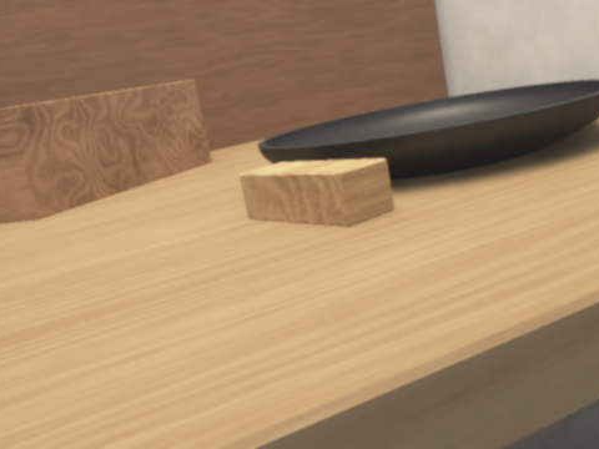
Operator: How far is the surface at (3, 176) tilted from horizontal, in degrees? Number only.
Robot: 90
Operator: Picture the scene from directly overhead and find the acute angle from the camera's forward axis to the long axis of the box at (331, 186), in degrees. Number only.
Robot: 36
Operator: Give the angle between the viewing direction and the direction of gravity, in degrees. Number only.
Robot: 78
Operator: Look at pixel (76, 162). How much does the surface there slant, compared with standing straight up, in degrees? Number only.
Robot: 0
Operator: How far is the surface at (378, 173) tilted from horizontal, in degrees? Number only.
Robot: 90
